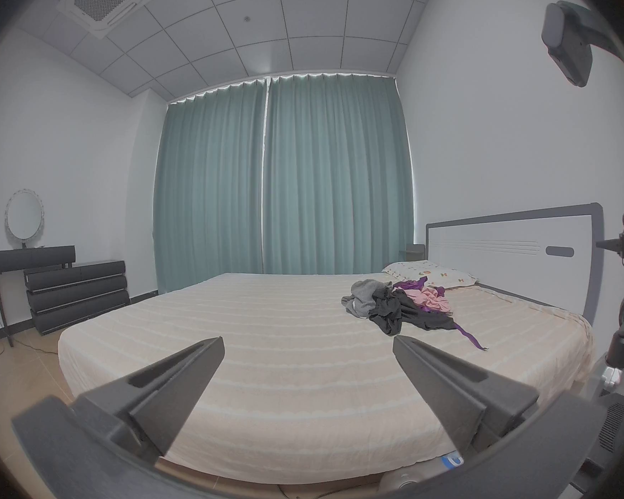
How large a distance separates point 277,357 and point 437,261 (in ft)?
5.075

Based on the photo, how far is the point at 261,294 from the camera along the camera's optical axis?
3.353 feet

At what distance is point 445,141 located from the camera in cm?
120.0

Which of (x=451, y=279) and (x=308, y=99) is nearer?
(x=451, y=279)

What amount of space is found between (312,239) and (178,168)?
201.5cm

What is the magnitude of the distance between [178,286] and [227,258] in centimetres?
88.4

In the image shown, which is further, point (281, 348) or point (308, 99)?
point (308, 99)

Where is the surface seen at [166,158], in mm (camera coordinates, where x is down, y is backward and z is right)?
(-1266, -1989, -2014)

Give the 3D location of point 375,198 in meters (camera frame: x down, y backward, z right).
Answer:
(-0.557, -1.935, 0.693)

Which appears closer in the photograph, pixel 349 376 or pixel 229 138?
pixel 349 376

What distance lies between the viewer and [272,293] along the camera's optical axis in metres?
1.039

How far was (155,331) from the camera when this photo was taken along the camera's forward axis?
0.492 m

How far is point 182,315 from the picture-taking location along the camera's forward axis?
0.656 meters

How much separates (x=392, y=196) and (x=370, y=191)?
255 millimetres

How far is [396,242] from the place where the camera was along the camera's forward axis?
196.0 centimetres

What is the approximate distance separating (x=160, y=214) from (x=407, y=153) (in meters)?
3.233

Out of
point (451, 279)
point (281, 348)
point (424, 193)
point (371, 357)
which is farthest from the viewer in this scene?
point (424, 193)

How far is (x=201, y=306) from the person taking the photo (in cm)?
77.3

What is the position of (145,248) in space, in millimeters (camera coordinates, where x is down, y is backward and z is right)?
(-13, -1943, -2230)

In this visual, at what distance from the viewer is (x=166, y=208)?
6.668ft

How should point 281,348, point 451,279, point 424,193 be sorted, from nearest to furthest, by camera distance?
point 281,348 → point 451,279 → point 424,193

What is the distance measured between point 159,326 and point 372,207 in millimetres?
2017

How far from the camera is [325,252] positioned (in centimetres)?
198.4
